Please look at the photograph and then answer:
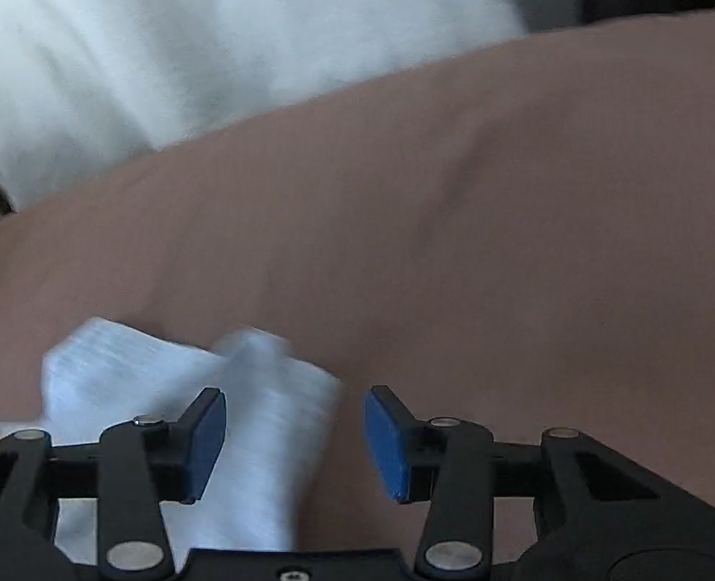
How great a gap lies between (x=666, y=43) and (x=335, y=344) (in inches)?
11.96

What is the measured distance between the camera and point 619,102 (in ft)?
0.917

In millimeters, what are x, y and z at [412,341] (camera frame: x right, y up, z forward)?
(24, -22, 229)

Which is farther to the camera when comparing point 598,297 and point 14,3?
point 14,3

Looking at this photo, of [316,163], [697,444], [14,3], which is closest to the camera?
[697,444]

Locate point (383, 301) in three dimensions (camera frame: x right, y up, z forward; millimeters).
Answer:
(12, -5, 249)

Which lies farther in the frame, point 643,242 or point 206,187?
point 206,187

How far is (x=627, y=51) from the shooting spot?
12.20 inches

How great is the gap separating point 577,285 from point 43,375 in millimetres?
318

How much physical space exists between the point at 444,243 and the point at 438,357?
6.4 cm

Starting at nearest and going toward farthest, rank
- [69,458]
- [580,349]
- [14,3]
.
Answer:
[69,458]
[580,349]
[14,3]

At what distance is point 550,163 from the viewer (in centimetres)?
26.8

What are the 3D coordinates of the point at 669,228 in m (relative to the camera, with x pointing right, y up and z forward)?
(0.142, 0.026, 0.214)

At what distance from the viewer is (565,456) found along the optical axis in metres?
0.085

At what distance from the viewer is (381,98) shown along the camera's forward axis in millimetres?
374

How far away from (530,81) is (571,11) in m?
0.479

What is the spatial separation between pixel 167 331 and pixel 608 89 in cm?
30.1

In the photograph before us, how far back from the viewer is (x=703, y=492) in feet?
0.470

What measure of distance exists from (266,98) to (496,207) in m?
0.467

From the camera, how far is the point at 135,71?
2.014 ft

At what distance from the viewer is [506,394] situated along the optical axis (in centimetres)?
19.7

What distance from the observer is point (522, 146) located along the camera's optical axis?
284 mm

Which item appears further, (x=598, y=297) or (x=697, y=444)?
(x=598, y=297)
